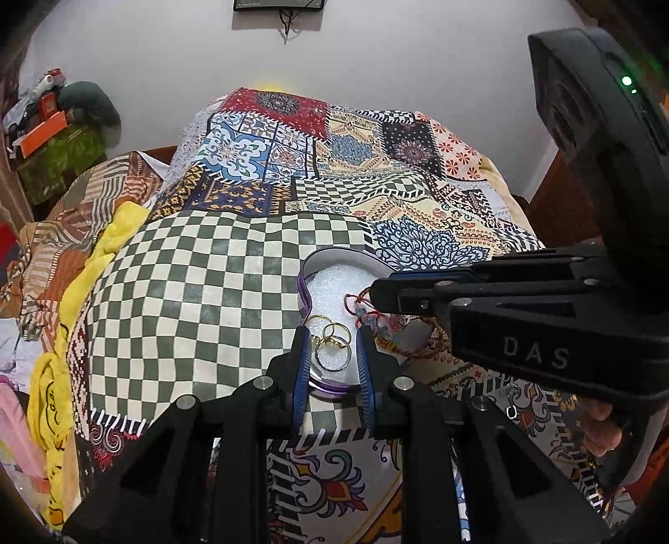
**If you measured straight from the point at (264, 164) to the point at (285, 57) with a ruler, what would you get (millimeters)? Use a full sentence.**
Measured in 3D, the distance from the point at (264, 164) to the point at (285, 57) is 982 millimeters.

**Which one is closer up, the point at (285, 57) or the point at (142, 358)? Use a full sentence.**
The nearer to the camera, of the point at (285, 57) and the point at (142, 358), is the point at (142, 358).

**How far does the camera sit from the point at (327, 353) (millimeters)? Use a full sentence.**
Seen from the camera, the point at (327, 353) lies at a depth of 149 millimeters.

**For this image, determine the depth of the point at (264, 164). Answer in millimeters. Use a full sentence.**
The point at (264, 164) lies at roughly 379 millimeters from the camera.

**distance camera the point at (467, 88)
Answer in millimeters. Use a full sentence.**
In this image, the depth of the point at (467, 88) is roughly 1058 millimeters.

**is the point at (441, 388) further away than 60 millimeters from cam**
Yes

**How far is it from the point at (328, 104) over to the point at (327, 353) (millimeters)? Use a full sentence.**
The point at (328, 104) and the point at (327, 353) are 639 millimeters apart.

